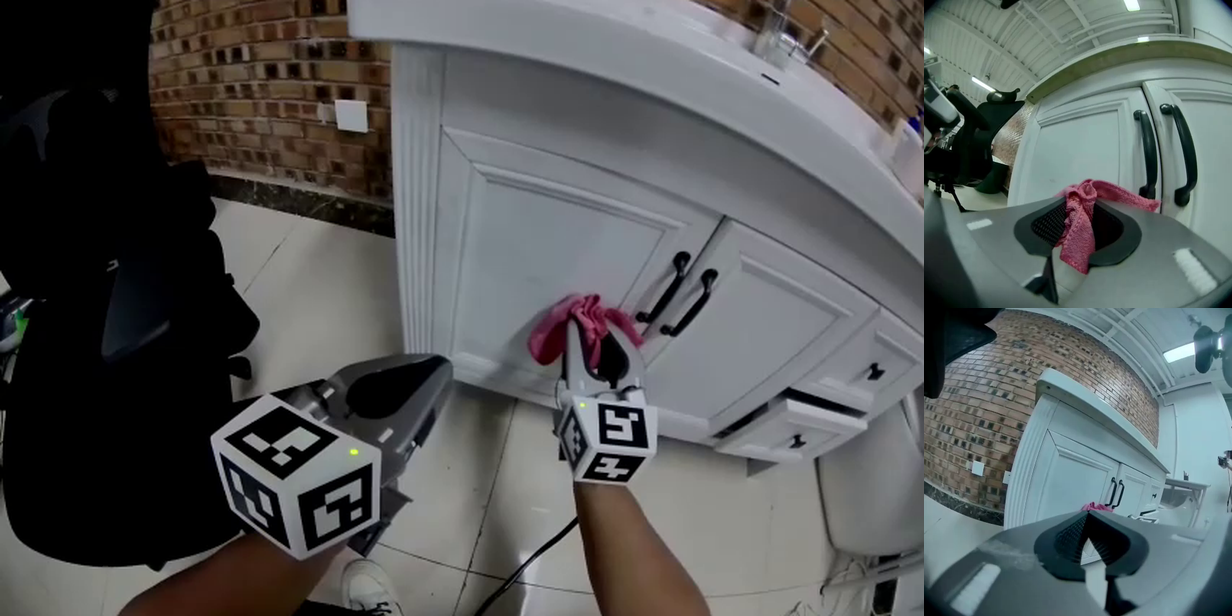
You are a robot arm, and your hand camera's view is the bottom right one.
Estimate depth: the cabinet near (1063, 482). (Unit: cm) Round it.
about 26 centimetres
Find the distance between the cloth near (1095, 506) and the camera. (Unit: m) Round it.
about 0.29 metres
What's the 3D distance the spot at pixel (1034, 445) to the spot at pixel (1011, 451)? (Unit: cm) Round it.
about 48 centimetres
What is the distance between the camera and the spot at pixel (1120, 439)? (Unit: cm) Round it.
about 34 centimetres
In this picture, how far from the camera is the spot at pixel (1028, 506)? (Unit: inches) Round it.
about 9 inches
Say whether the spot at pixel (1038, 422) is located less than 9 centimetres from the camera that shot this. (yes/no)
no
